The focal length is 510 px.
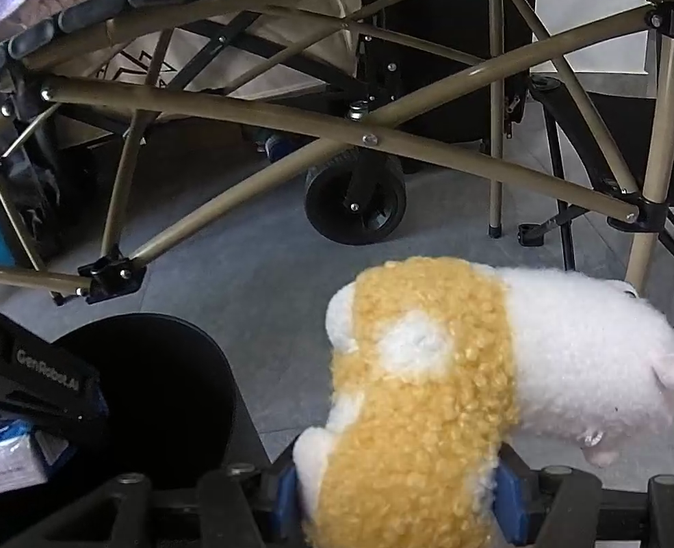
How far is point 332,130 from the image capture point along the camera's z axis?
286 mm

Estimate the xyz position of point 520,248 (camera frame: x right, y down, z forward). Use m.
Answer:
(0.305, -0.047, 0.814)

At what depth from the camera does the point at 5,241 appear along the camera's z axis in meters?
0.980

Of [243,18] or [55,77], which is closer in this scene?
[55,77]

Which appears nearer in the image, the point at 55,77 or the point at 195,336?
the point at 55,77

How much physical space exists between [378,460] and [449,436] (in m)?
0.017

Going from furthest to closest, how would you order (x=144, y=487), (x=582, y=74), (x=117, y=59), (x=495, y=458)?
(x=582, y=74) > (x=117, y=59) > (x=495, y=458) > (x=144, y=487)

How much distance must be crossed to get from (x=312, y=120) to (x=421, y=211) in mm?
675

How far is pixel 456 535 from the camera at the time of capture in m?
0.094

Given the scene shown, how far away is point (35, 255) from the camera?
32.73 inches

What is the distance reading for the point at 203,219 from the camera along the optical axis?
0.332 metres

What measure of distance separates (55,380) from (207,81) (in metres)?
0.691

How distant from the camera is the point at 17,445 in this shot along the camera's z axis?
0.565 ft

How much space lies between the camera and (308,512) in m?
0.100

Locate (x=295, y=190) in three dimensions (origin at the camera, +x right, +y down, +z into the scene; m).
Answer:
(-0.089, -0.177, 1.071)

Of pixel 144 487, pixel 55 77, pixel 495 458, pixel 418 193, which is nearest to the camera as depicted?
pixel 144 487

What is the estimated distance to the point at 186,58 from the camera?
73.9 cm

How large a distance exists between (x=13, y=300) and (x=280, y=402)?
0.719 metres

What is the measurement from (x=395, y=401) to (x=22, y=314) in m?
1.028

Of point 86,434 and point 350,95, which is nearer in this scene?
point 86,434

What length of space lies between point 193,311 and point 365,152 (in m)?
0.370

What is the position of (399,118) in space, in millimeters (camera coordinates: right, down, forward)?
(36, -93, 293)

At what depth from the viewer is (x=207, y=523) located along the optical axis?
74 millimetres
